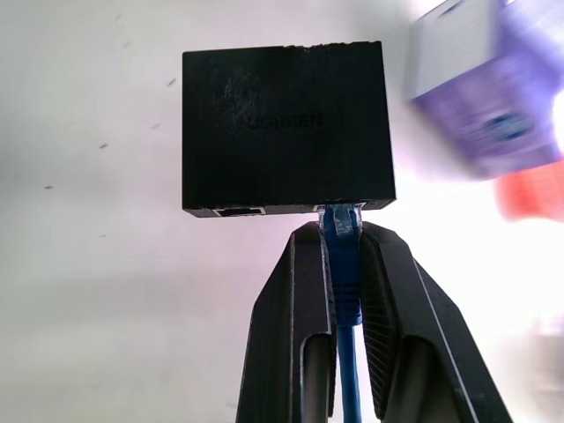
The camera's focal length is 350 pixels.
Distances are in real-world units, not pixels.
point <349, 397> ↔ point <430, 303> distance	4.0 cm
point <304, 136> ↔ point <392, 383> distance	5.9 cm
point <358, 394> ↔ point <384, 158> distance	6.2 cm
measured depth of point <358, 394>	9.0 cm
